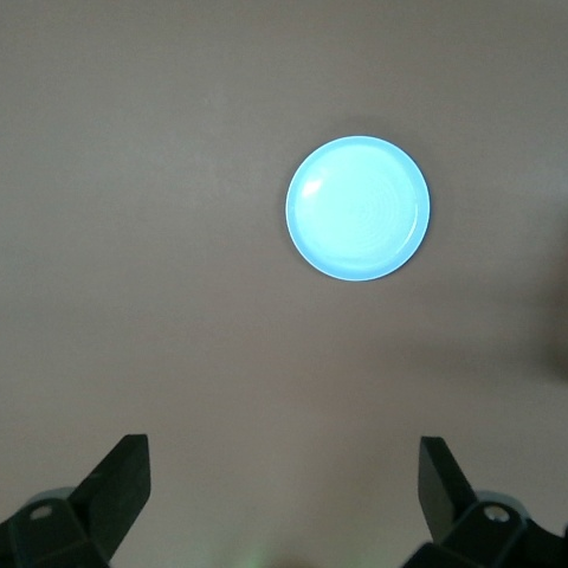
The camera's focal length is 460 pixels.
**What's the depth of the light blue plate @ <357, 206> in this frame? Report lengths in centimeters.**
60.2 cm

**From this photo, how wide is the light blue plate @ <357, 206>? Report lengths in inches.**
7.2 in

